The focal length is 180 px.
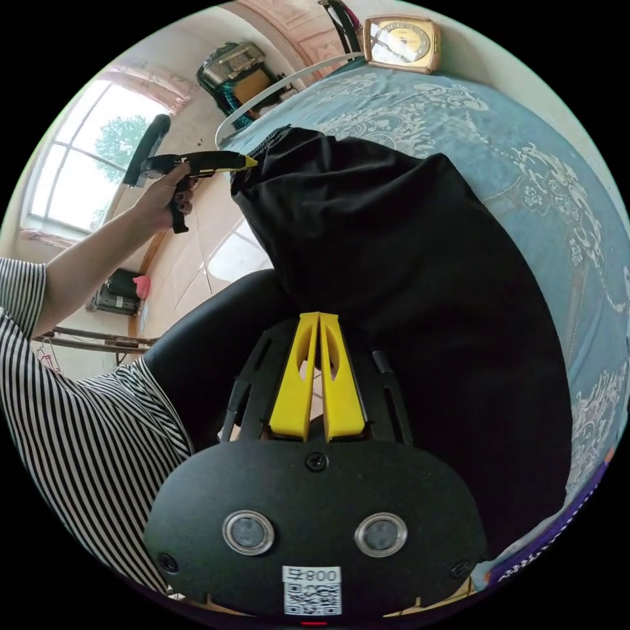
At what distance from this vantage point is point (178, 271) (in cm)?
194.6

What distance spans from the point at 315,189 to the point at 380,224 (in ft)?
0.482

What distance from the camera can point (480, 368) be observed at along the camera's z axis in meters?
0.167

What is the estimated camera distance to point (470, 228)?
0.188 meters

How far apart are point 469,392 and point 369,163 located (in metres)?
0.388

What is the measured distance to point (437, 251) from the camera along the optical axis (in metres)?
0.207

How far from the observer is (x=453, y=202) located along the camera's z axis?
20.0 cm

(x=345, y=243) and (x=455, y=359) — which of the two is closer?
(x=455, y=359)

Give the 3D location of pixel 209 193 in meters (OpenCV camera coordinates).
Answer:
(-1.527, -1.793, 1.957)

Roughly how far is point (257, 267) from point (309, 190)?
1092 mm

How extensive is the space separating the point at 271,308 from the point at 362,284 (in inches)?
6.11

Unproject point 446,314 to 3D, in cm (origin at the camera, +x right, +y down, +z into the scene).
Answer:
(15.5, -0.9, 19.3)

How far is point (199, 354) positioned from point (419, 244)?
0.394 meters

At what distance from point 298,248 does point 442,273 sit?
22.0cm

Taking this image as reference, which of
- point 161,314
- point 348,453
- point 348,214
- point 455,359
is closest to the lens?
point 348,453

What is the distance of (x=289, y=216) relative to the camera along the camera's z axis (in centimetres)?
30.3

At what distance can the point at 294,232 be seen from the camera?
0.968ft

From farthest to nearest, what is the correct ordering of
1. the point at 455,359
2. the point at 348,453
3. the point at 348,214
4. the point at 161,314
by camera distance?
1. the point at 161,314
2. the point at 348,214
3. the point at 455,359
4. the point at 348,453

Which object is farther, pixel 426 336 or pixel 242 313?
pixel 242 313

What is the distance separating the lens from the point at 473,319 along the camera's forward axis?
0.177 m

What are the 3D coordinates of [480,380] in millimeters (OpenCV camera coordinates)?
(194, 72, 164)

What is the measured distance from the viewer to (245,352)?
11.88 inches
